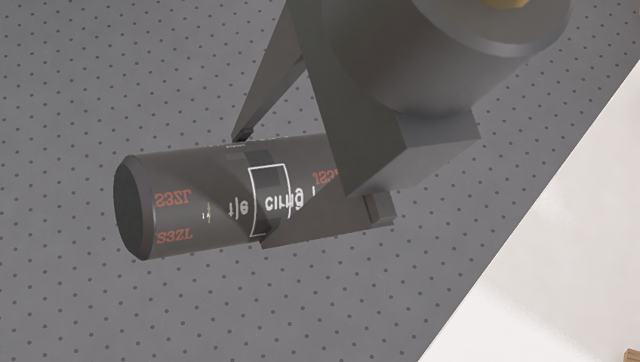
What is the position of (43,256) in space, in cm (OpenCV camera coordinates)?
(-46.1, 12.5, 162.6)

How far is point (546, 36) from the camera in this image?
0.321 metres

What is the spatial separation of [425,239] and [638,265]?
0.783 m

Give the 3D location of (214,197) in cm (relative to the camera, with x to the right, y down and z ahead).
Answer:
(-5.1, 0.8, 47.5)

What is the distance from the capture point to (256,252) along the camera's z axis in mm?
1636

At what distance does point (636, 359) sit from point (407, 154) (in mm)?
543

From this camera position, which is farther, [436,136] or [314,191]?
[314,191]

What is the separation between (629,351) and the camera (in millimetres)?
823

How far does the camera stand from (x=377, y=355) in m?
1.546

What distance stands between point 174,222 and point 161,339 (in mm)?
1127

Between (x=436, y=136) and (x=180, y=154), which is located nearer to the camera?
(x=436, y=136)

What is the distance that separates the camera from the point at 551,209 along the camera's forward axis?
90.6 cm

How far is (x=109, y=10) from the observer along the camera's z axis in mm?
1898

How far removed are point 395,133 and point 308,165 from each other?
0.152 metres

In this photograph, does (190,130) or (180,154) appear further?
(190,130)

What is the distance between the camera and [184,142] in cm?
174.5

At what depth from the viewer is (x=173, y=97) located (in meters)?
1.795
